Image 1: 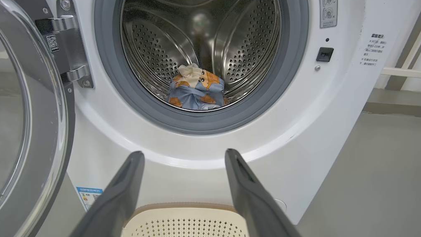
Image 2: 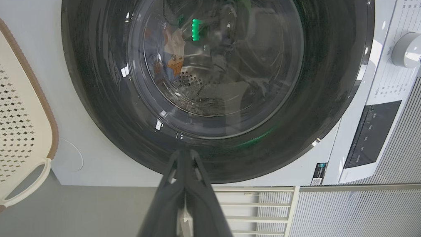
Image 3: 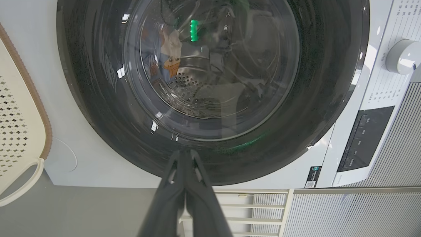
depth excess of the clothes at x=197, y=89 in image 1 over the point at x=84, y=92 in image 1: 13.5 cm.
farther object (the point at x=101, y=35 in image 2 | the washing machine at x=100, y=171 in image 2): The washing machine at x=100, y=171 in image 2.
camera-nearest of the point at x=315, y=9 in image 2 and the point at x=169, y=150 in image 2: The point at x=315, y=9 in image 2.
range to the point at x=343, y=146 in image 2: 39.6 cm.
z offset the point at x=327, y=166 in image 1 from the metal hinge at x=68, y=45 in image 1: 16.6 cm.
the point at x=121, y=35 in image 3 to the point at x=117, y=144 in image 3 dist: 19.4 cm.
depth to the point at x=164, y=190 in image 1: 45.5 cm.
